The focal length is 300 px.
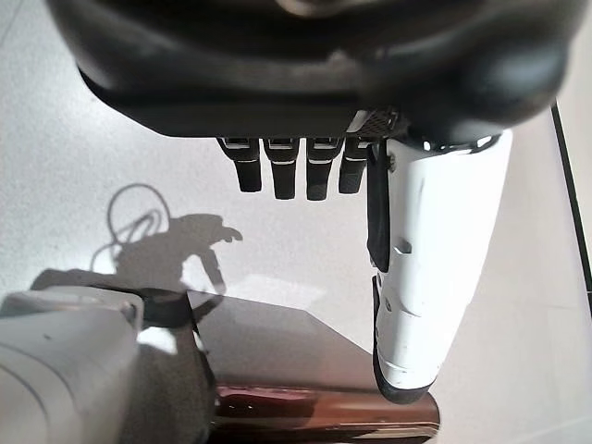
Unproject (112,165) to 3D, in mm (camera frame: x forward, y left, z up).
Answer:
(561, 357, 101)

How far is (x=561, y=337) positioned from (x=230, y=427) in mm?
1436

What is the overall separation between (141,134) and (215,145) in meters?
0.14

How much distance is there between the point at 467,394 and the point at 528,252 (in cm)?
61.4

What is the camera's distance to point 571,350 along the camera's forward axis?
117.9 centimetres

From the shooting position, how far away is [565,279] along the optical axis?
1250mm

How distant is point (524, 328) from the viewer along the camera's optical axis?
1.06 m

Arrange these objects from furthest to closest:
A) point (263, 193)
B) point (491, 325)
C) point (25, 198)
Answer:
point (491, 325)
point (263, 193)
point (25, 198)

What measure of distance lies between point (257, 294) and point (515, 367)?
94.0 cm

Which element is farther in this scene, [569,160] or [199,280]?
[569,160]

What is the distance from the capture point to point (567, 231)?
133.4 centimetres

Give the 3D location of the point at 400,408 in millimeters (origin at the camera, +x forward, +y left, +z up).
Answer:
(315, -101, -198)

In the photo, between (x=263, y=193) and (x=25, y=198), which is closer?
(x=25, y=198)

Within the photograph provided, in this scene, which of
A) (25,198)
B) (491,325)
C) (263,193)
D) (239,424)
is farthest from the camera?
(491,325)

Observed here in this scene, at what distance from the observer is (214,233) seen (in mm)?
627

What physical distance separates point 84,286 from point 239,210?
0.30 meters

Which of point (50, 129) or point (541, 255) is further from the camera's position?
point (541, 255)

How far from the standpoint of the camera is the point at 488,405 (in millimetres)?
906

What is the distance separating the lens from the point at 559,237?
1289 mm

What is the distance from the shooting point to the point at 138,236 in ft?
1.84

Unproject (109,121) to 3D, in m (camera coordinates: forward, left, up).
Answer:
(0.572, 0.369, 0.186)

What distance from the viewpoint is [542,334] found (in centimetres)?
110.3

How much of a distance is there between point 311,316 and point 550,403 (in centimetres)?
104.4
